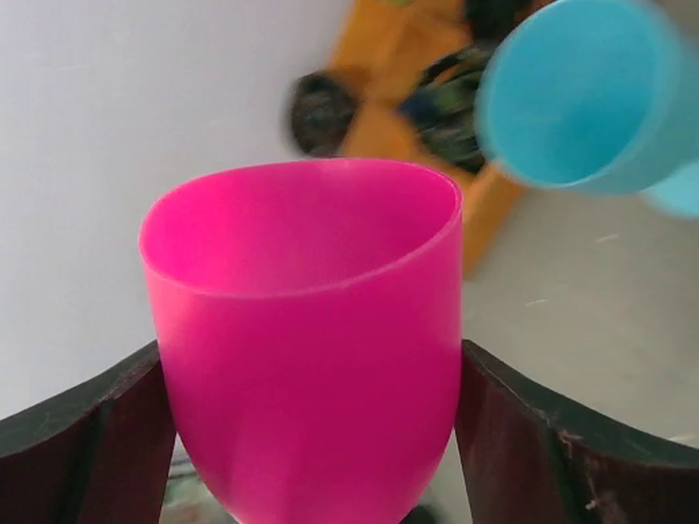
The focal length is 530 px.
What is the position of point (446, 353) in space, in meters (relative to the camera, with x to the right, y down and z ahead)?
(0.020, 0.019, 0.111)

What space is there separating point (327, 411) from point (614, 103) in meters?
0.254

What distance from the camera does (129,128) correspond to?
1.697 feet

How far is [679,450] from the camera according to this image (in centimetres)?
7.3

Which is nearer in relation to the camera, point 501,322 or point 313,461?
point 313,461

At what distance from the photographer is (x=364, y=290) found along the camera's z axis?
8.9 centimetres

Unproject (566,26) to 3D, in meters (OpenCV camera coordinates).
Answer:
(0.098, -0.106, 0.247)

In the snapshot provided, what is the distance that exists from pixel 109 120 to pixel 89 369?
12.37 inches

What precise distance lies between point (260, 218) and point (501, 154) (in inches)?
6.14

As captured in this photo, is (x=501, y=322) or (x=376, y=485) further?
(x=501, y=322)

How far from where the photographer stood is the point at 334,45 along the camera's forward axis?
58.0 cm

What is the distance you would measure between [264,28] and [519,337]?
0.384 metres

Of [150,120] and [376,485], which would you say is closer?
[376,485]

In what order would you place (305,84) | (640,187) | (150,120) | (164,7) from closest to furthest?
(640,187)
(164,7)
(150,120)
(305,84)

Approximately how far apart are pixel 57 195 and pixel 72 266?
8.3cm

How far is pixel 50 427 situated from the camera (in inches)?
3.11

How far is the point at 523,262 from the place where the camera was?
434mm

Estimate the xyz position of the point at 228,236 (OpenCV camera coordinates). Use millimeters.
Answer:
(-32, -7, 141)

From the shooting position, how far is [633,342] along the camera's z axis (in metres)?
0.364

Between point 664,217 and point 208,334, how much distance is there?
0.351 metres

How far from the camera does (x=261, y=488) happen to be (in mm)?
107

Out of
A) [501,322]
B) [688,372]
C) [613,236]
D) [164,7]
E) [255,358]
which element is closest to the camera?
[255,358]

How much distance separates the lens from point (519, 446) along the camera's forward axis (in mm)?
93
